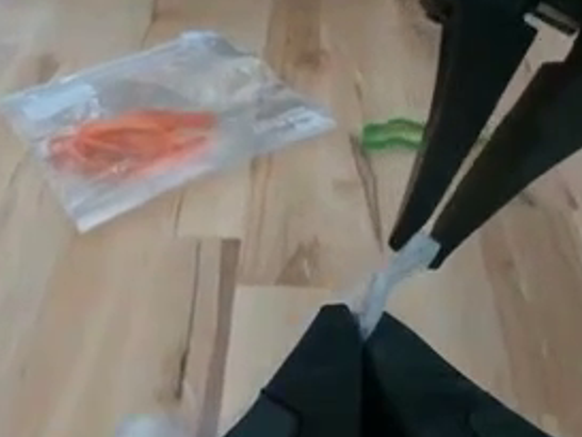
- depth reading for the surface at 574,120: 19 cm
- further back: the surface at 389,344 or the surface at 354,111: the surface at 354,111
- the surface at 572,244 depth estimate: 35 cm
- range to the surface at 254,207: 37 cm
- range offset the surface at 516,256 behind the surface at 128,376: 5 cm
